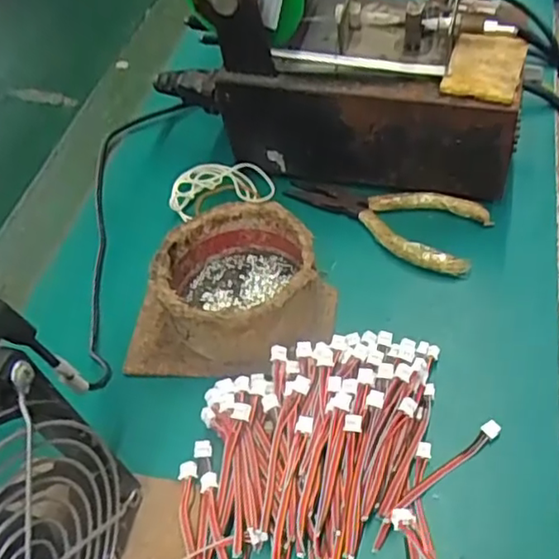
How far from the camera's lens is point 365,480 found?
0.864 feet

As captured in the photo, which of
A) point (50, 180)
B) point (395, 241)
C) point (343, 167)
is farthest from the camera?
point (50, 180)

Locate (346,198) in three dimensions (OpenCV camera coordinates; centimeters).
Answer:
(4.5, -5.0, 39.3)

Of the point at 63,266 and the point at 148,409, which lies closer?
the point at 148,409

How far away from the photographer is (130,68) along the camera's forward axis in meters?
0.53

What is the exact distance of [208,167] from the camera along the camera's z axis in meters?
0.43

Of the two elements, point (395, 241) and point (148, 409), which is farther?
point (395, 241)

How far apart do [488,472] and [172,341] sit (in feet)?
0.60

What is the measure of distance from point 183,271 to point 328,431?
0.14m

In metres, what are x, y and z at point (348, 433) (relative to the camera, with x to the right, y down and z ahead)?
(0.033, 0.072, 0.271)

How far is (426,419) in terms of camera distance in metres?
0.28

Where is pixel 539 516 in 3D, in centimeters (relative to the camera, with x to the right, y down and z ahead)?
(12.1, 11.0, 25.1)

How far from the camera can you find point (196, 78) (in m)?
0.41

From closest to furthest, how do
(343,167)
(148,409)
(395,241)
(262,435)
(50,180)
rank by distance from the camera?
(262,435) < (148,409) < (395,241) < (343,167) < (50,180)

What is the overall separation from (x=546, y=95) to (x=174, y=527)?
39.0 centimetres

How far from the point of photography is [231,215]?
0.35 m

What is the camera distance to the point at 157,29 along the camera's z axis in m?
0.58

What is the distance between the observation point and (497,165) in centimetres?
35.9

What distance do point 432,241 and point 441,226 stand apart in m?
0.01

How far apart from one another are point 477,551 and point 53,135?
0.42 m

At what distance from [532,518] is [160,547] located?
0.564ft

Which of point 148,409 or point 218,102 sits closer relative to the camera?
point 148,409

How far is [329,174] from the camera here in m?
0.41
